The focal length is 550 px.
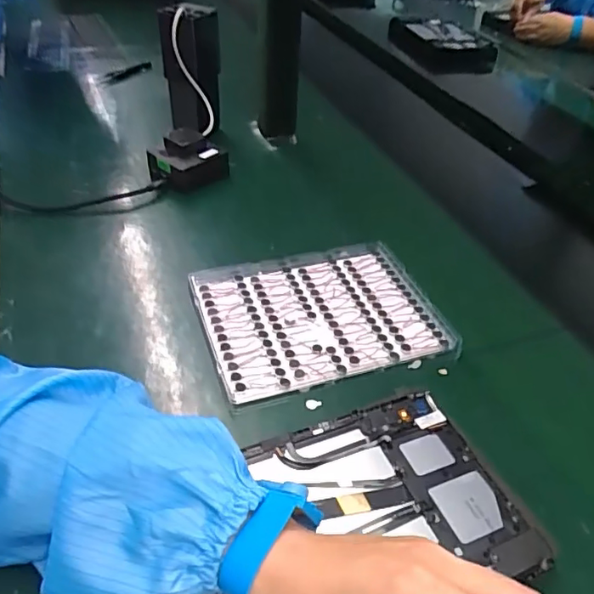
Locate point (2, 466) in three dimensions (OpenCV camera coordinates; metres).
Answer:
(-0.168, 0.097, 0.312)

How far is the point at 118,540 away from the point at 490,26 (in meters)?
1.419

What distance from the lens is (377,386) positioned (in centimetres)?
44.8

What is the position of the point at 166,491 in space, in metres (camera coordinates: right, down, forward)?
(-0.067, 0.101, 0.280)

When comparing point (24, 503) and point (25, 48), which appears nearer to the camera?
point (24, 503)

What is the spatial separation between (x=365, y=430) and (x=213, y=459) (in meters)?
0.134

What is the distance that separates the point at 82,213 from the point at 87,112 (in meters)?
0.330

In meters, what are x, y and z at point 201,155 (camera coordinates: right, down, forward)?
(-0.114, -0.169, 0.676)

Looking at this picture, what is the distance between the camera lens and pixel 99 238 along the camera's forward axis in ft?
1.941

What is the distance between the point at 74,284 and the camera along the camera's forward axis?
0.530 m

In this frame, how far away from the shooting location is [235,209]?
2.196 ft

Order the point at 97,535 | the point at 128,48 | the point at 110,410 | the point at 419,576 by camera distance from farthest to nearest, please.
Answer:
the point at 128,48 > the point at 110,410 > the point at 97,535 > the point at 419,576

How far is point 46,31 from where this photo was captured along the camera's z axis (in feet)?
3.853

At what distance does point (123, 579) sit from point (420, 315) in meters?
0.338

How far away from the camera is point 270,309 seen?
510mm

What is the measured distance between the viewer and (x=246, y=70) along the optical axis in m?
0.934

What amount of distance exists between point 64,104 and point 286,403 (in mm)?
677

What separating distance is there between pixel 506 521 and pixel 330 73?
3.305 feet

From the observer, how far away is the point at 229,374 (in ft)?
1.468

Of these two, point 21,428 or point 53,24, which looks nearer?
point 21,428

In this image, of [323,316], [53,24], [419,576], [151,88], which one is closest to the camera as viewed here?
[419,576]

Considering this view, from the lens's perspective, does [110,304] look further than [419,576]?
Yes

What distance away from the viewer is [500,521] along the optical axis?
0.339 m
